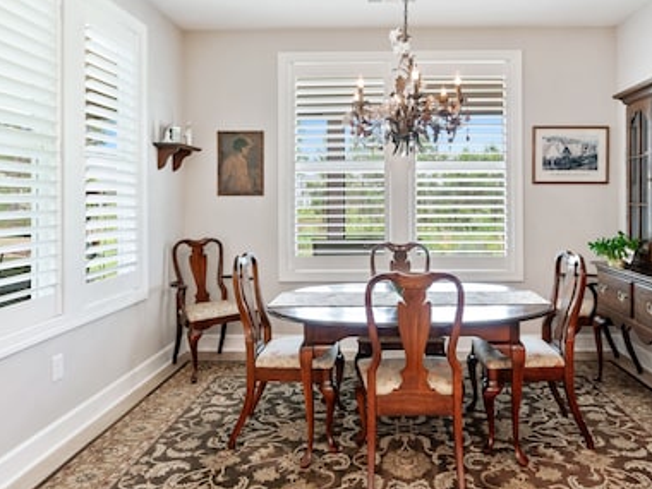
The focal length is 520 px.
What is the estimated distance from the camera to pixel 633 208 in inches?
132

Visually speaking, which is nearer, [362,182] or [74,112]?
[74,112]

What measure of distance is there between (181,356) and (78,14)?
2660 millimetres

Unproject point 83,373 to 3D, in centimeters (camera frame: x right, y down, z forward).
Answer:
(-139, 74, 322)

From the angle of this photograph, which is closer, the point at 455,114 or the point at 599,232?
the point at 455,114

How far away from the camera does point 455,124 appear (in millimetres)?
2674

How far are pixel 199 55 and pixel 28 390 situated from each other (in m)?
2.96

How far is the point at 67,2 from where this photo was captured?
293 cm

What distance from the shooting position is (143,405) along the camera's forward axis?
3487 mm

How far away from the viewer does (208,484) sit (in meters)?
2.50

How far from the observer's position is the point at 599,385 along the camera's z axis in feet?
11.5

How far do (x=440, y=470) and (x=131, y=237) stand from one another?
2504 mm

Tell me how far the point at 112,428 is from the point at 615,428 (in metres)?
2.86

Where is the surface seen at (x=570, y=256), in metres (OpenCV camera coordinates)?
(1.34, 0.06, 2.71)

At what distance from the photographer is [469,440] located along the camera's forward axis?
2.79m

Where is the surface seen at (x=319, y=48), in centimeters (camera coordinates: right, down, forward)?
(-4, -168, 437)

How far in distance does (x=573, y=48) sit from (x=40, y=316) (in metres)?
4.29

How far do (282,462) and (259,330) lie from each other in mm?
785

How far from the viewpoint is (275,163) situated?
449 cm

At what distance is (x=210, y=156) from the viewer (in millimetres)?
4569

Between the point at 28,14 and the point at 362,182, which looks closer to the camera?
the point at 28,14
